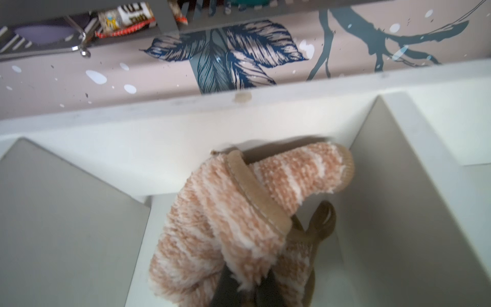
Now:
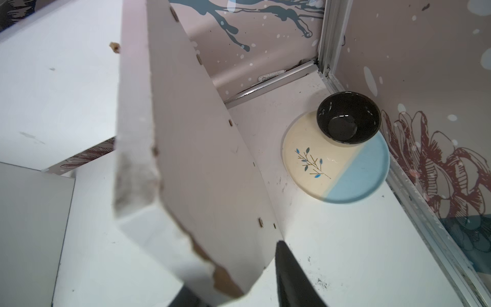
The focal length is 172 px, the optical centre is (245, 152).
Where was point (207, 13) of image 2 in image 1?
[374, 56]
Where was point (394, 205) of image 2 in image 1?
out of view
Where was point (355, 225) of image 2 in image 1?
out of view
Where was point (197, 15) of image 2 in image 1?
[365, 55]
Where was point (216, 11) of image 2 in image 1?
[382, 57]
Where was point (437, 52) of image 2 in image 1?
out of view
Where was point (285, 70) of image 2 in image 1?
hidden
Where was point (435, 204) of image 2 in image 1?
out of view
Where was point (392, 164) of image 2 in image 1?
out of view
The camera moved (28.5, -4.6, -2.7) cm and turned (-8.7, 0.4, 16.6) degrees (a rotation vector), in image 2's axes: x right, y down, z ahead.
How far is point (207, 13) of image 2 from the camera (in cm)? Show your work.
Match in image 1: (374, 56)
Lens distortion: small, but non-square pixels can throw off triangulation
Estimated depth ~ 36.4 cm
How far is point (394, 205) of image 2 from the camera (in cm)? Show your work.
Match in image 1: out of view, so can't triangulate
Estimated depth ~ 32.6 cm
